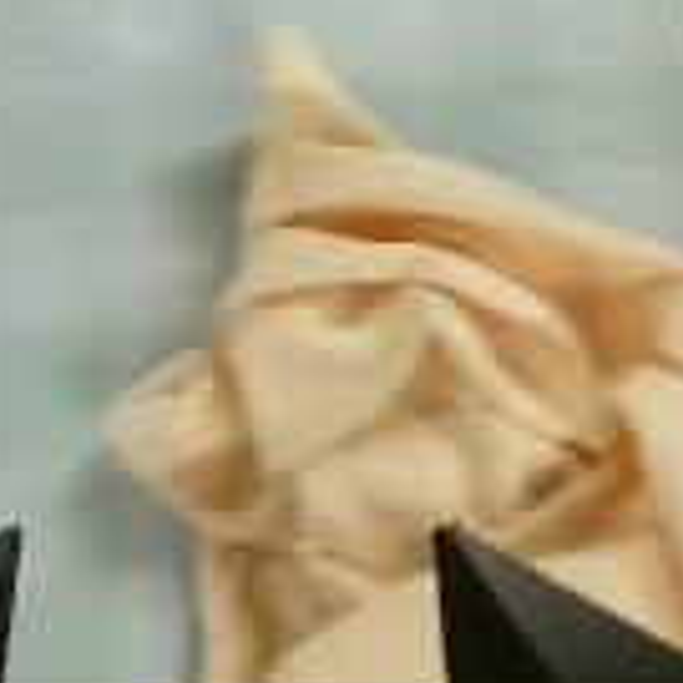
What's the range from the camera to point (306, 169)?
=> Around 14.5 inches
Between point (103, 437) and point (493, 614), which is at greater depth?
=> Point (103, 437)
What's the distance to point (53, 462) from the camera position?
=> Around 14.4 inches
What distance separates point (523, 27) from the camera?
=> Around 17.3 inches
